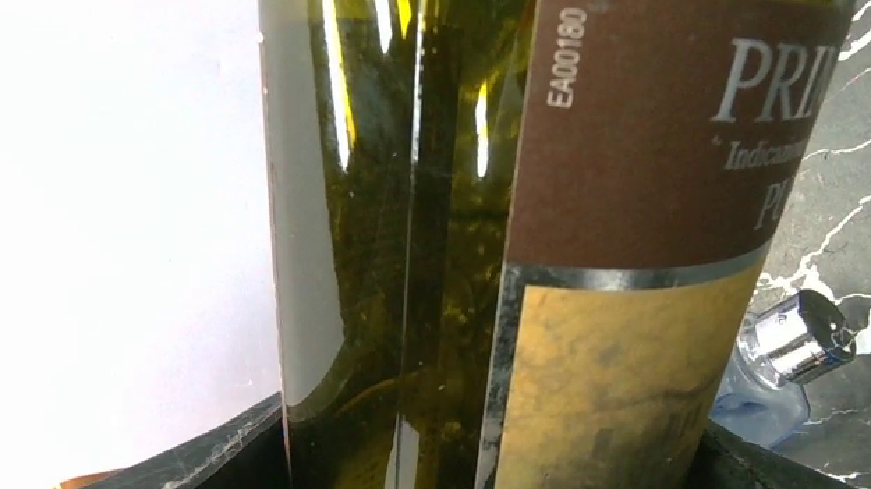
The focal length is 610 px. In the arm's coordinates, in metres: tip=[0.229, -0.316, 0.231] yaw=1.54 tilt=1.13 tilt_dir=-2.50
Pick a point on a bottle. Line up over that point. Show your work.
Bottle: at (537, 142)
Spot straight below the gripper: (787, 350)
Error right in the image ≈ 0.074 m, ignoring height (the point only appears left of the landing spot because of the viewpoint)
Error up in the image ≈ 0.043 m
Image right, in the arm's axes = (cos(yaw), sin(yaw)) = (cos(1.54), sin(1.54)) = (0.031, 1.000)
Image up, in the arm's axes = (-sin(yaw), cos(yaw)) = (-1.000, 0.031)
Move = error right · image right + error up · image up = 0.074 · (0.031, 1.000) + 0.043 · (-1.000, 0.031) = (-0.041, 0.075) m
Target = tip + move = (0.229, -0.316) + (-0.041, 0.075) = (0.188, -0.241) m
Distance to move = √((-0.041)² + 0.075²) = 0.085 m
Lined up already (within 0.02 m)? 0.085 ≥ 0.02, so no
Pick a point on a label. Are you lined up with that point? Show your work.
Label: at (680, 75)
Spot straight below the gripper: (787, 350)
Error right in the image ≈ 0.084 m, ignoring height (the point only appears left of the landing spot because of the viewpoint)
Error up in the image ≈ 0.049 m
Image right, in the arm's axes = (cos(yaw), sin(yaw)) = (cos(1.54), sin(1.54)) = (0.031, 1.000)
Image up, in the arm's axes = (-sin(yaw), cos(yaw)) = (-1.000, 0.031)
Move = error right · image right + error up · image up = 0.084 · (0.031, 1.000) + 0.049 · (-1.000, 0.031) = (-0.046, 0.086) m
Target = tip + move = (0.229, -0.316) + (-0.046, 0.086) = (0.183, -0.230) m
Distance to move = √((-0.046)² + 0.086²) = 0.098 m
Lined up (within 0.02 m)? 0.098 ≥ 0.02, so no
